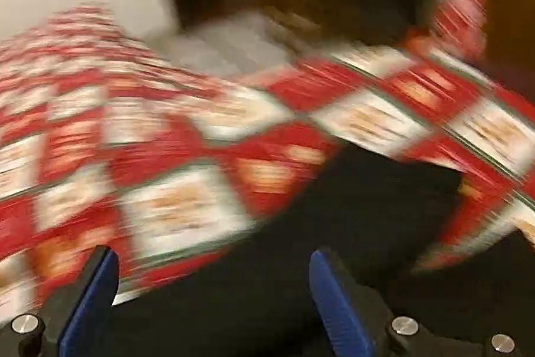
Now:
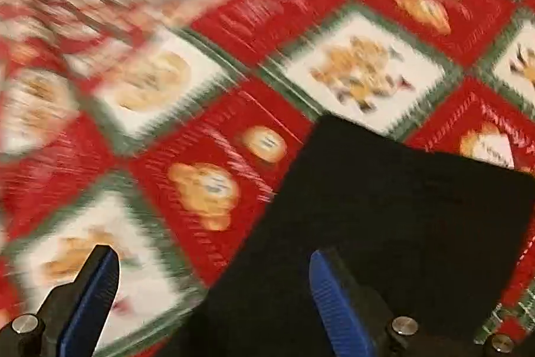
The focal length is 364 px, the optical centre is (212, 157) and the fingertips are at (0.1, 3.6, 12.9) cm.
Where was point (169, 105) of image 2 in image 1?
[243, 127]
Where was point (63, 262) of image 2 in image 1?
[161, 200]
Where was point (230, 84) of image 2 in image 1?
[286, 121]
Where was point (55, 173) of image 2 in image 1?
[156, 154]
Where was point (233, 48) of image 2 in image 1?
[291, 102]
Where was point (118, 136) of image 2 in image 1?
[205, 139]
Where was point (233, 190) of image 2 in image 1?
[283, 175]
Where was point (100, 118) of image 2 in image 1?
[193, 128]
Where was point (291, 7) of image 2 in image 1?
[332, 84]
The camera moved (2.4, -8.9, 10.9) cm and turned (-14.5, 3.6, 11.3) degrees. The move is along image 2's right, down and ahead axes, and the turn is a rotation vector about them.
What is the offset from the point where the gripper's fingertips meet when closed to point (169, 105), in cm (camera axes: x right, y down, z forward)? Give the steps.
Same point in image 1: (243, 127)
Lens distortion: small
With the camera's turn undone = (243, 127) rotated by (14.5, -3.6, -11.3) degrees = (205, 27)
Shift in y = 27 - 105 = -78 px
Pixels from centre = 27 - 157 = -130 px
Depth = (focal length * move down - pixels from centre * move ahead) / shift = (364 * (-8.9) - (-130) * 10.9) / (-78) = (-3239.6 - (-1417)) / (-78) = -1822.6 / (-78) = 23.4 cm
Right of the camera = (x - centre x) * depth / focal length = (169 - 212) * 23.4 / 364 = -2.8 cm
Down from the camera = (y - centre y) * depth / focal length = (105 - 157) * 23.4 / 364 = -3.3 cm
From the fingertips = (right, down, depth) - fingertips = (-2.8, -3.3, 23.4) - (0.1, 3.6, 12.9) = (-2.9, -6.9, 10.5) cm
Would the fingertips close on that exact spot? no
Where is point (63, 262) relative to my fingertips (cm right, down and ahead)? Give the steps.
Same point in image 1: (161, 200)
Lens distortion: noticeable, but triangulation still works here
With the camera's turn undone = (161, 200) rotated by (14.5, -3.6, -11.3) degrees = (138, 120)
Shift in y = 120 - 262 = -142 px
Pixels from centre = 120 - 157 = -37 px
Depth = (focal length * move down - pixels from centre * move ahead) / shift = (364 * (-8.9) - (-37) * 10.9) / (-142) = (-3239.6 - (-403.3)) / (-142) = -2836.3 / (-142) = 20.0 cm
Right of the camera ~ -8.9 cm
Down from the camera ~ 6.3 cm
From the fingertips = (right, down, depth) - fingertips = (-8.9, 6.3, 20.0) - (0.1, 3.6, 12.9) = (-9.0, 2.7, 7.1) cm
Would the fingertips close on that exact spot? no
